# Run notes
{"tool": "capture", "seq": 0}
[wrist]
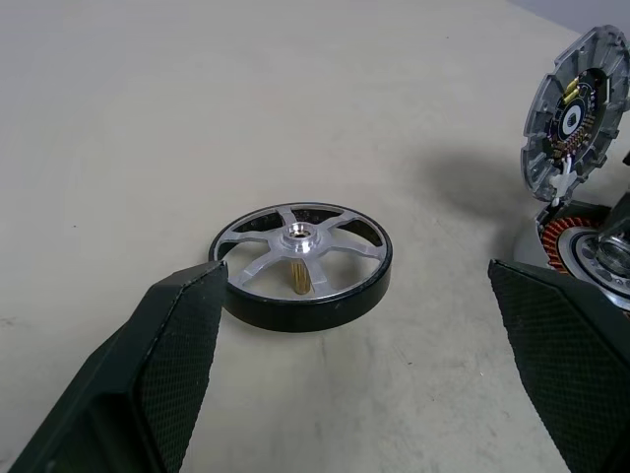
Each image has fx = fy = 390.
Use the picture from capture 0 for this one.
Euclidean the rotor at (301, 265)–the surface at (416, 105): 230 mm
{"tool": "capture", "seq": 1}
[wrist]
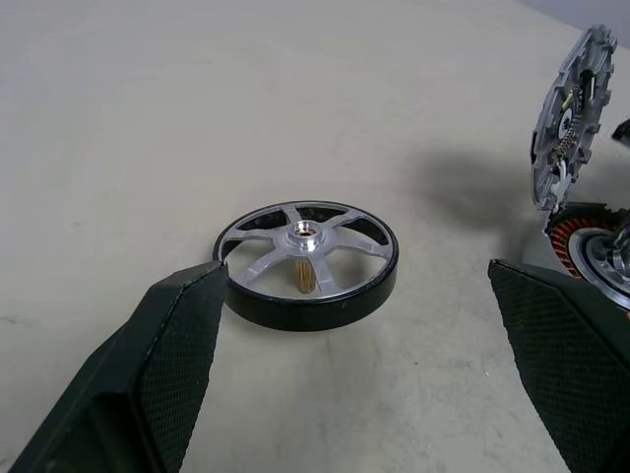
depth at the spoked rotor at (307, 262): 155 mm
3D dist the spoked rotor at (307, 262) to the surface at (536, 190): 116 mm
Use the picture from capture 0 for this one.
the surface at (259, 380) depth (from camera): 147 mm
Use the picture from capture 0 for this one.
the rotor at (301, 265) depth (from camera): 157 mm
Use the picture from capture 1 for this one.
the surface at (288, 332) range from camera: 161 mm
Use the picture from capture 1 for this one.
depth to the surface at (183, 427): 72 mm
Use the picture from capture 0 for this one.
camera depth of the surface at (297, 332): 137 mm
